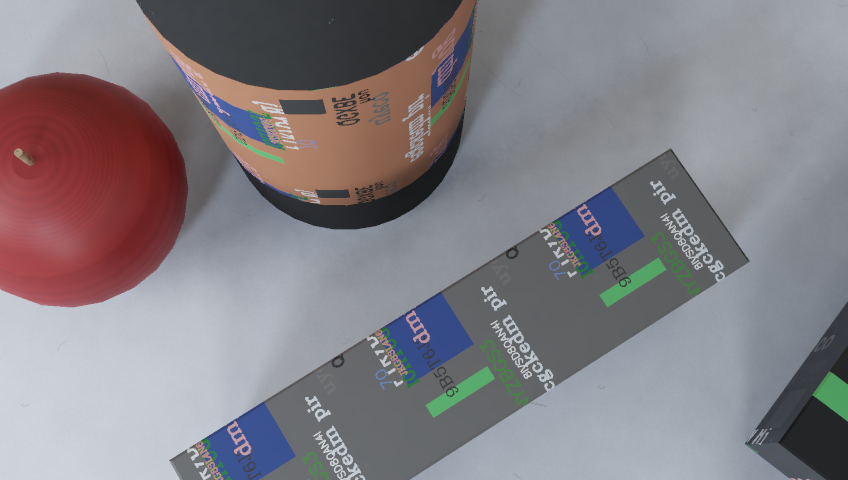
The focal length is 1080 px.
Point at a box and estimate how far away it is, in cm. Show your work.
Location: (485, 340)
Endpoints: (423, 303), (497, 423)
Span in the image = sqrt((497 - 423)**2 + (423 - 303)**2) = 141 px
Physical span ~ 4.0 cm
Distance = focal length * physical span / span in the image = 1080 * 4.0 / 141 = 30.6 cm
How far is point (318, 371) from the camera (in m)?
0.303
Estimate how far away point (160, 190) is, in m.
0.348
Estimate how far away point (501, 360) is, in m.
0.304
